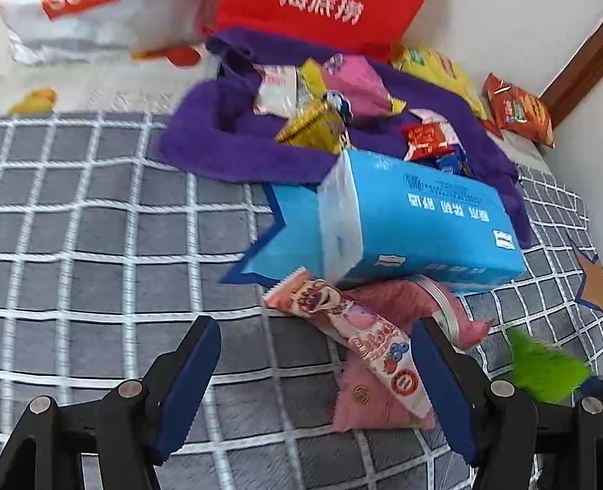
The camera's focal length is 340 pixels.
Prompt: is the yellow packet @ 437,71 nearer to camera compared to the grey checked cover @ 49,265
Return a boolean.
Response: false

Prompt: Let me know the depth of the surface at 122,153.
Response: 22.5 cm

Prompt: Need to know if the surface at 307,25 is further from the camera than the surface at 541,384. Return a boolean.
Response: true

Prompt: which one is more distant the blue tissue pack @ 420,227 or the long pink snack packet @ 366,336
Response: the blue tissue pack

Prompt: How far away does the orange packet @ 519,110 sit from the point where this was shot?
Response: 49.0 cm

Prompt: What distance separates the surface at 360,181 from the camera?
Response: 21.0 cm

